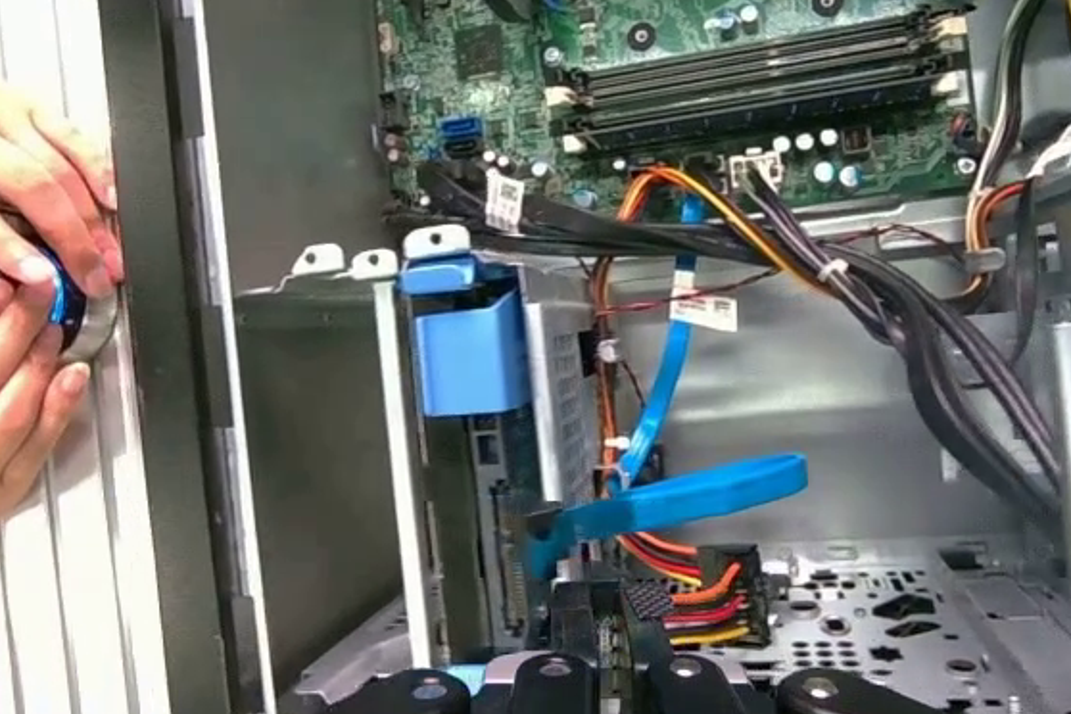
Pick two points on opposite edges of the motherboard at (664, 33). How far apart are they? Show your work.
Actual span ~ 24.2 cm
Edge pixels: (379, 33), (964, 33)
Span in the image = 964 - 379 = 585 px
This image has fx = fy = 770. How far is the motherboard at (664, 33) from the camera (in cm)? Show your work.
Depth = focal length * actual span / span in the image = 770 * 24.2 / 585 = 31.9 cm
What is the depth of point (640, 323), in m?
0.331
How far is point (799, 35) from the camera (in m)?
0.301
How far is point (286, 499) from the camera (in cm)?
24.2
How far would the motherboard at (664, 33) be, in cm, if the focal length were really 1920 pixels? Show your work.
Depth = focal length * actual span / span in the image = 1920 * 24.2 / 585 = 79.4 cm
